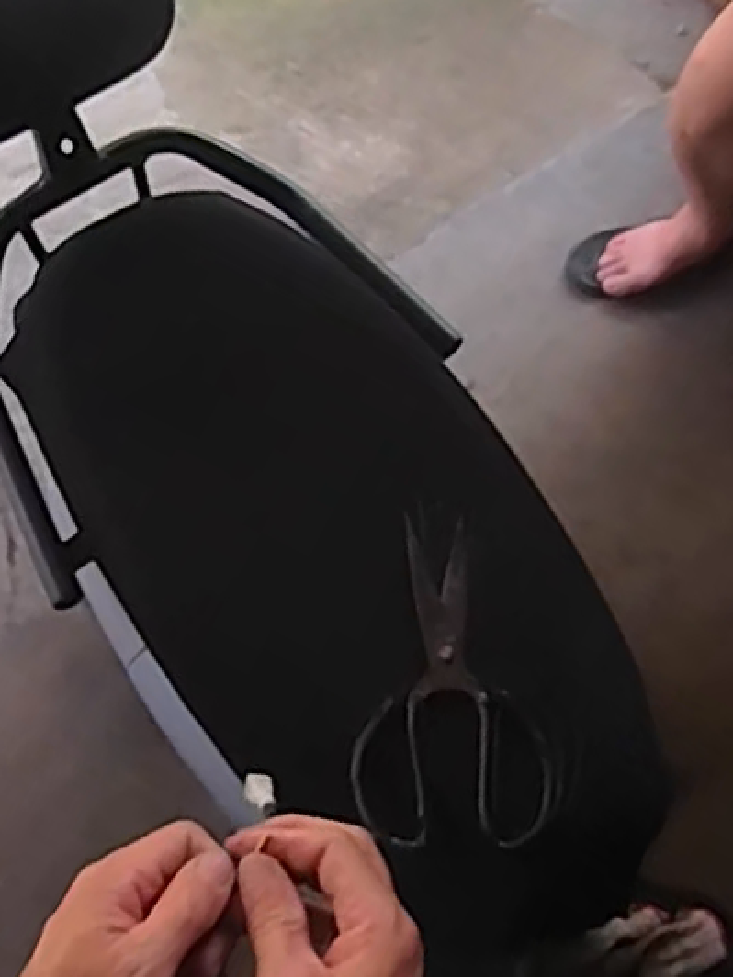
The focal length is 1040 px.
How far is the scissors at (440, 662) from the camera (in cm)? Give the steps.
Edges: (411, 512), (405, 849)
Real size parallel to the image plane ≈ 22.1 cm
Apparent size = √((411 - 405)² + (849 - 512)²) = 337 px
Distance from the camera = focal length × real size / apparent size = 1040 × 22.1 / 337 = 68.2 cm
